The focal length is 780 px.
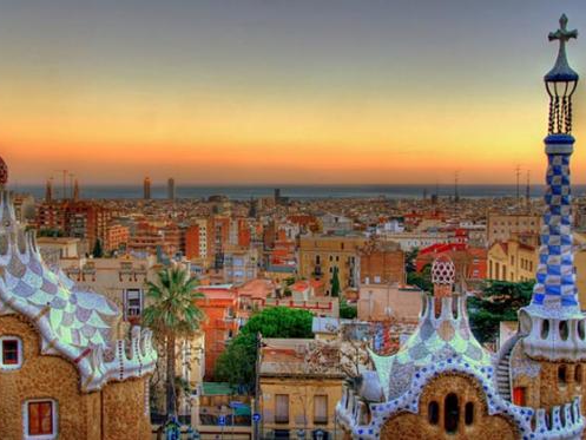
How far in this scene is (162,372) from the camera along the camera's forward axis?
1245 inches

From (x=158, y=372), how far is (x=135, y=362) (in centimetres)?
1031

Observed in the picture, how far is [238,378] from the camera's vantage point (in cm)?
3459

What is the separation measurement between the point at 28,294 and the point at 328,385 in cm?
1119

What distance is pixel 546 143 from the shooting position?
1915cm

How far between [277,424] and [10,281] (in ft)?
36.8

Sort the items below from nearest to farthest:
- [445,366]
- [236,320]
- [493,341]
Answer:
[445,366] < [493,341] < [236,320]

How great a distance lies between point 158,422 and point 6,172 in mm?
11457

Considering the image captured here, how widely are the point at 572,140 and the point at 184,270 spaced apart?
14420mm

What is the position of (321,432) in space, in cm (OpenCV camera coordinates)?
(95, 711, 2621)

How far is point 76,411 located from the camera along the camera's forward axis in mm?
19588

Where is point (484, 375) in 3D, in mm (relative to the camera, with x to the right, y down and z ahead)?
(4214, 3435, 17319)

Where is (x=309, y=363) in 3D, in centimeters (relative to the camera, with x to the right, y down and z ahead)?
(57, 502, 2729)

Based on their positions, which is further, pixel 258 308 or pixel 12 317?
pixel 258 308

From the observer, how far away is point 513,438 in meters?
17.7

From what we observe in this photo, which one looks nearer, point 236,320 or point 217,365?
point 217,365

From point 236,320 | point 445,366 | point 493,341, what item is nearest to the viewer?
point 445,366

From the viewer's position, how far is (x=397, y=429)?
17492mm

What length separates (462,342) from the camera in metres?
18.1

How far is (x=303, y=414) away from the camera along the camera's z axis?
26759mm

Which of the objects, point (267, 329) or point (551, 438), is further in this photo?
point (267, 329)

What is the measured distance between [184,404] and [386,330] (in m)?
9.36

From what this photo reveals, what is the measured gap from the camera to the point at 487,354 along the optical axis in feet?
60.7
